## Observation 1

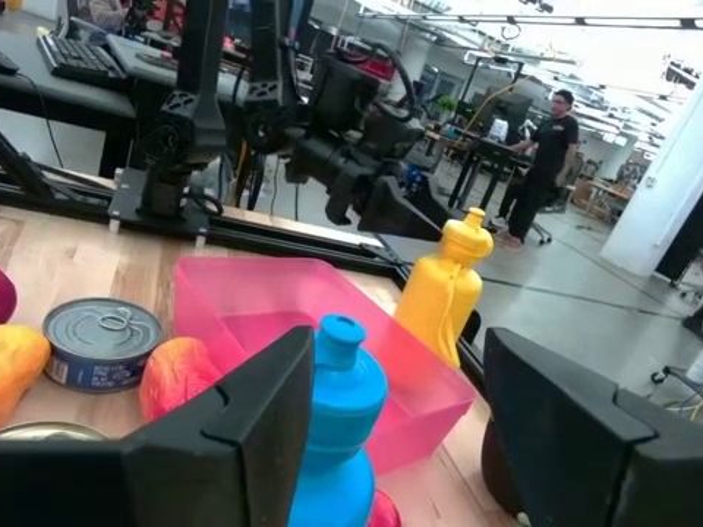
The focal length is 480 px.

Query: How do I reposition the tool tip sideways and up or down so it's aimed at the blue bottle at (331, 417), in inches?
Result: Left by 0.7 inches / down by 1.8 inches.
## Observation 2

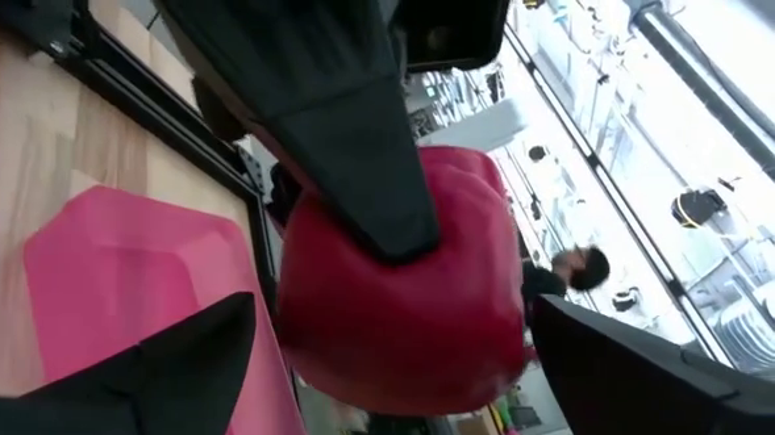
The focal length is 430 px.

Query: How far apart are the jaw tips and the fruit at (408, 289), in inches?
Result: 1.3 inches.
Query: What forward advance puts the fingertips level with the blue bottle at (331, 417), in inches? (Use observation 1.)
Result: 1.3 inches.
